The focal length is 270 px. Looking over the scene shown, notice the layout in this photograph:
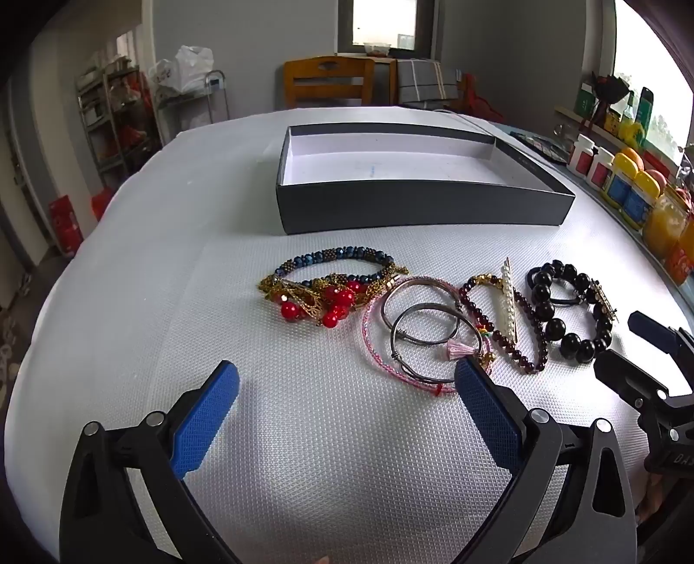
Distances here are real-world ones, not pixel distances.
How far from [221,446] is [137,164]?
2.688 m

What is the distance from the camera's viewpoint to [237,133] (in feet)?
1.317

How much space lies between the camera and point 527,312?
145mm

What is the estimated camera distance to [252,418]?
10.7cm

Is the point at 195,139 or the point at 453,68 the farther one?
the point at 453,68

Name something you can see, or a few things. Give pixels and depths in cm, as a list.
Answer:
- box [417, 204]: 18.6 cm

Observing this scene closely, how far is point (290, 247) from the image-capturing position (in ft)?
0.604

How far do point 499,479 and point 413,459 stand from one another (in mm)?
45

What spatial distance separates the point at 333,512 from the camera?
0.079 m

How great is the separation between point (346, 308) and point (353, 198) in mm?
82

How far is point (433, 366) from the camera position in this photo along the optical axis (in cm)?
12.5

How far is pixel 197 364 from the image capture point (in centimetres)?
12.3

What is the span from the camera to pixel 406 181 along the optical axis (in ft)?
0.556

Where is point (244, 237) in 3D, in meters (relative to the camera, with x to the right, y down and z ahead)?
(-0.078, -0.038, 0.193)

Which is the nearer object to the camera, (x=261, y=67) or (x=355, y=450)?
(x=355, y=450)

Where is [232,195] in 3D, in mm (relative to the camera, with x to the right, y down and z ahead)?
(-114, -91, 238)

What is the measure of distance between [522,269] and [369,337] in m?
0.135

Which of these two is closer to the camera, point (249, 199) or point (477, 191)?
point (477, 191)
